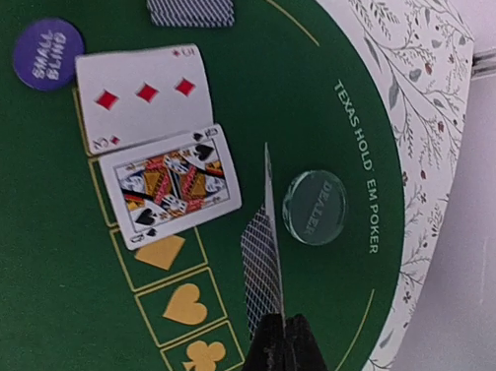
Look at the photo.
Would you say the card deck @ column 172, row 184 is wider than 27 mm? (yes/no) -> Yes
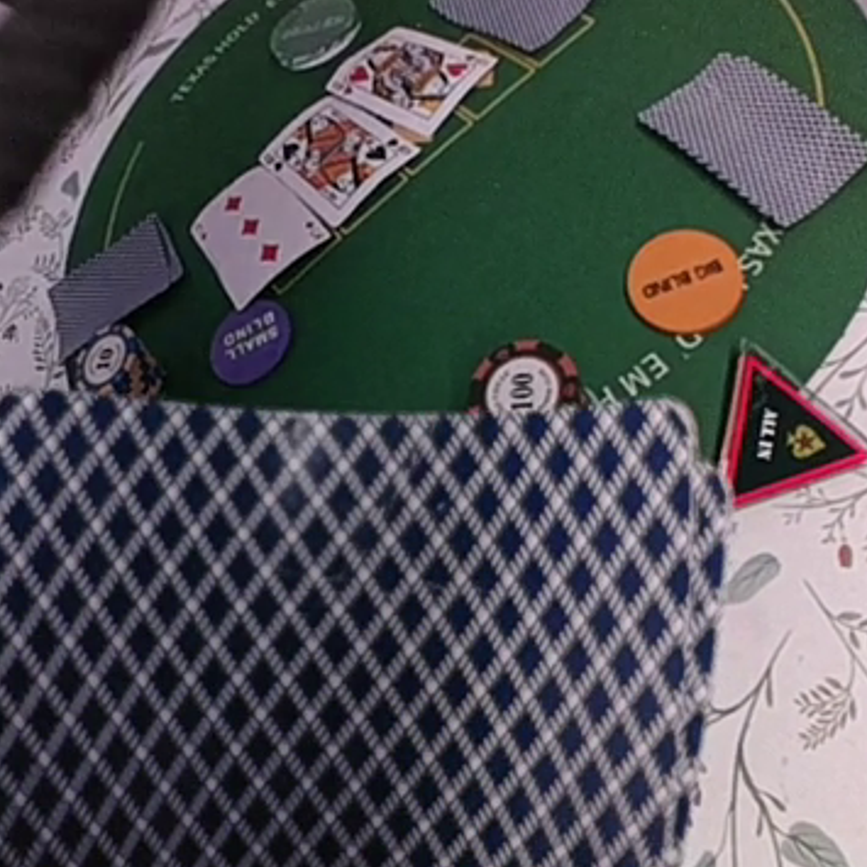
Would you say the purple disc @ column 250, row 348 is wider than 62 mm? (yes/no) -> No
